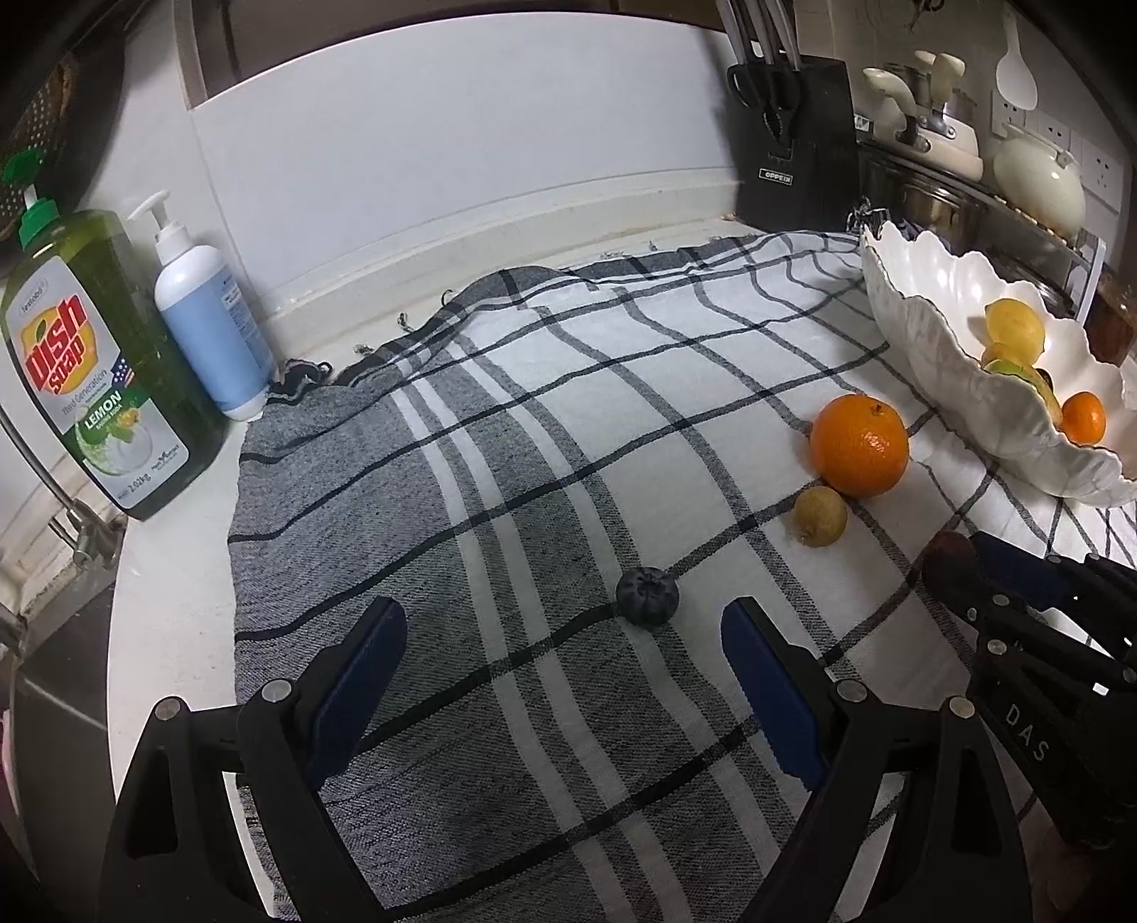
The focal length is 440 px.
Say which is more distant from the camera: the white pump bottle or the black knife block.
The black knife block.

How wide does the dark blueberry-like fruit measure, in cm? Round it.
Approx. 2cm.

Work out how far the dark blueberry-like fruit is from the camera's viewpoint. Give it in cm. Round it.
Approx. 14cm.

